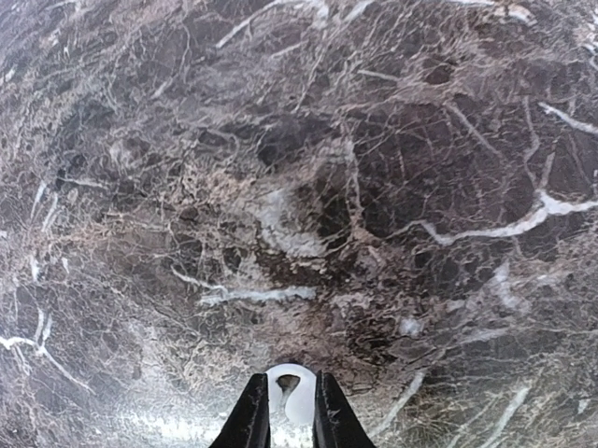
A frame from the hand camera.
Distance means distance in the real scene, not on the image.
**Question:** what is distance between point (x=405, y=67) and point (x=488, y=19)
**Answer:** My estimate is 60 mm.

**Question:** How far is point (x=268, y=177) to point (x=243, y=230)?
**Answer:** It's about 23 mm.

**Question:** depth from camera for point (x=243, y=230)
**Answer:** Point (x=243, y=230) sits about 126 mm away.

